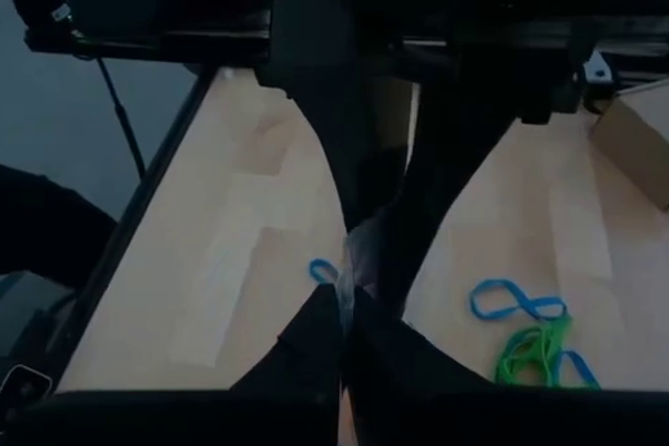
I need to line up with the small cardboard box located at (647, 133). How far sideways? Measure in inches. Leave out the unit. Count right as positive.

11.7

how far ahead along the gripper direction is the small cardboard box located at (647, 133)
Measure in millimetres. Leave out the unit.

276

